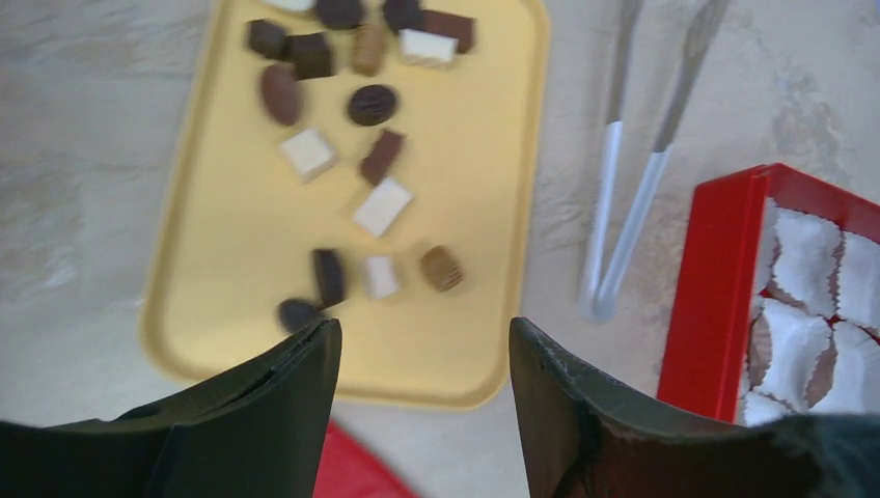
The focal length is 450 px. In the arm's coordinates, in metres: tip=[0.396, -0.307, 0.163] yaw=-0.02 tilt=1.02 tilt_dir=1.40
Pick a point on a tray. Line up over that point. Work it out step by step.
Tray: pixel (250, 270)
Spot straight below the gripper: (377, 328)
Gap right in the image ≈ -0.078 m
Gap up in the image ≈ 0.033 m
Image right, in the arm's axes = (cos(yaw), sin(yaw)) = (cos(-0.02), sin(-0.02)) = (1.000, -0.020)
Image up, in the arm's axes = (-sin(yaw), cos(yaw)) = (0.020, 1.000)
Move = gap right * image right + gap up * image up = -0.078 * (1.000, -0.020) + 0.033 * (0.020, 1.000) = (-0.077, 0.035) m
Target = tip + move = (0.396, -0.307) + (-0.077, 0.035) = (0.319, -0.272) m
Length of the move = sqrt((-0.077)^2 + 0.035^2) = 0.085 m
Lined up already (within 0.02 m)? 0.085 >= 0.02, so no
